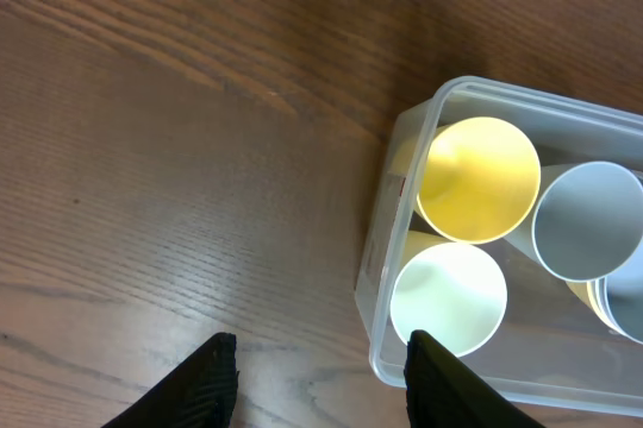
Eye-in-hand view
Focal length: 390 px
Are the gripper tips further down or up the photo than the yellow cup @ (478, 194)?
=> Down.
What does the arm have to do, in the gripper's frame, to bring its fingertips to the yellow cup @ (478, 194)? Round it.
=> Right 12 centimeters, down 4 centimeters and forward 18 centimeters.
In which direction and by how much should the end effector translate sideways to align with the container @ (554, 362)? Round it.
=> Right 23 centimeters.
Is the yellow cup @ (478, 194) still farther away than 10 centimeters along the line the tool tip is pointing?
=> Yes.
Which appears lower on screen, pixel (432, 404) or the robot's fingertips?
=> Pixel (432, 404).
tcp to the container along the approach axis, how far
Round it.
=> Approximately 19 centimeters.
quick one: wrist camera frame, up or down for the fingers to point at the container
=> Down.
